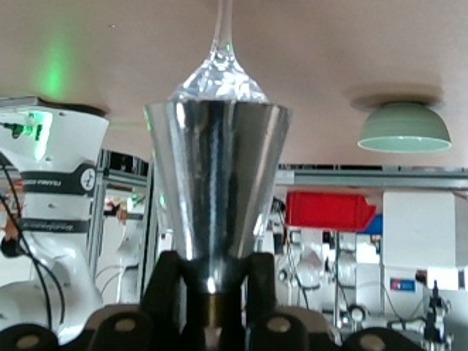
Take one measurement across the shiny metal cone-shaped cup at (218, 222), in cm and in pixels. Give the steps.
Physical size ≈ 4.8 cm
Endpoints: (218, 101), (218, 292)
Size in pixels = 292 - 101 = 191 px
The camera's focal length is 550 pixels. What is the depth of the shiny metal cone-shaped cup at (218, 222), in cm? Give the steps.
Depth = focal length × physical size / size in pixels = 550 × 4.8 / 191 = 13.8 cm
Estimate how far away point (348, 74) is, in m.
0.666
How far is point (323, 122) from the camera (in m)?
0.954
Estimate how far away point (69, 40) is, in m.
0.593
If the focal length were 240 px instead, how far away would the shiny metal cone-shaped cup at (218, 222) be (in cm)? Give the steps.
Depth = focal length × physical size / size in pixels = 240 × 4.8 / 191 = 6.0 cm
